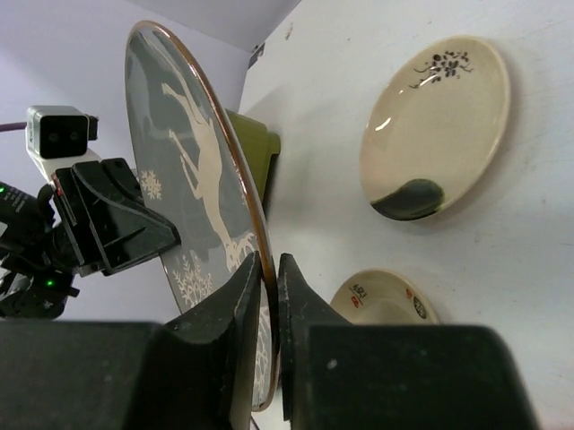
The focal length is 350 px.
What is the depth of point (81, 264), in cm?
29.8
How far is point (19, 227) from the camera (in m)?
0.33
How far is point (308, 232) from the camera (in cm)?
45.7
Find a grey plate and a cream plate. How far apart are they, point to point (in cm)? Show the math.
Grey plate: pixel (195, 181), depth: about 20.8 cm
Cream plate: pixel (437, 124), depth: about 29.2 cm
Offset in the image plane: about 18.8 cm
Depth offset = 29.2 - 20.8 = 8.4 cm
Distance = sqrt(offset in the image plane^2 + depth offset^2) = sqrt(18.8^2 + 8.4^2) = 20.6 cm
